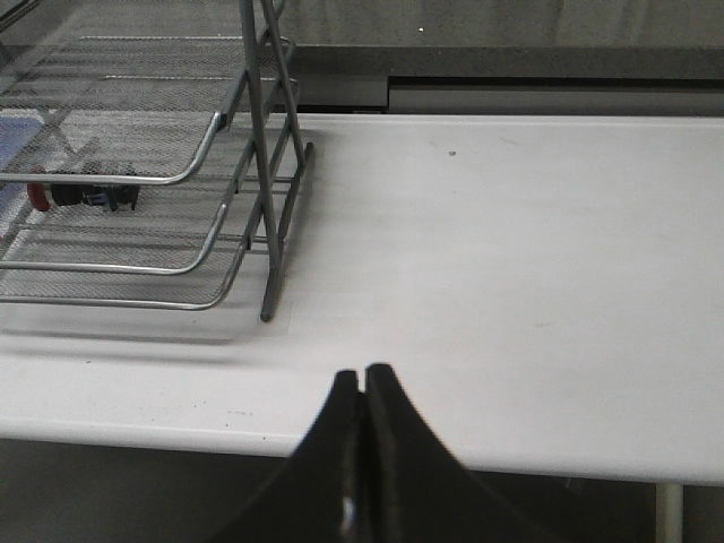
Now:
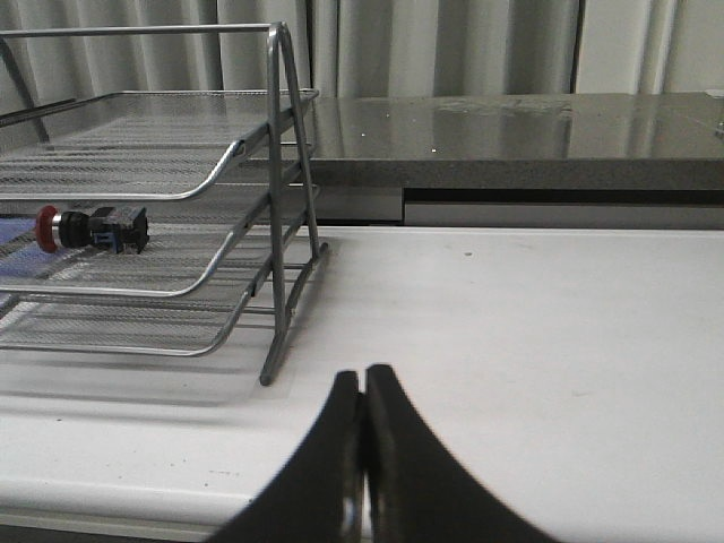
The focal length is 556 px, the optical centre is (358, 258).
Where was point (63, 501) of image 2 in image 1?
[109, 441]
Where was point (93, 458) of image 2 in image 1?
[126, 401]
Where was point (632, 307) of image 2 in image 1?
[602, 221]
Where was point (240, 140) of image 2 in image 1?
[222, 113]
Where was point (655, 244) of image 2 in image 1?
[636, 137]
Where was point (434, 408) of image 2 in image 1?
[416, 343]
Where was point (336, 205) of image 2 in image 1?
[318, 93]
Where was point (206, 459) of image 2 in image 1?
[223, 400]
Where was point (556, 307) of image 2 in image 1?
[531, 222]
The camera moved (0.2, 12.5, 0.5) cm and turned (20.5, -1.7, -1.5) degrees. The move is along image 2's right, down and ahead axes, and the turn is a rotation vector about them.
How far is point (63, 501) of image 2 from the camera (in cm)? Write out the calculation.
Match in image 1: (109, 441)
Lens distortion: small
Without the rotation = (109, 441) rotated by (-20.5, 1.7, 1.5) degrees = (70, 690)
Shift in y = 690 - 501 = 189 px
Pixels from centre = 690 - 258 = 432 px
Depth = (focal length * move down - pixels from centre * move ahead) / shift = (556 * 12.5 - 432 * 0.5) / 189 = (6950 - 216) / 189 = 6734 / 189 = 35.6 cm
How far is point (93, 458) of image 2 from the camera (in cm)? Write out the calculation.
Match in image 1: (126, 401)
Lens distortion: small
Without the rotation = (126, 401) rotated by (-20.5, 1.7, 1.5) degrees = (99, 635)
Shift in y = 635 - 458 = 177 px
Pixels from centre = 635 - 258 = 377 px
Depth = (focal length * move down - pixels from centre * move ahead) / shift = (556 * 12.5 - 377 * 0.5) / 177 = (6950 - 188.5) / 177 = 6761.5 / 177 = 38.2 cm
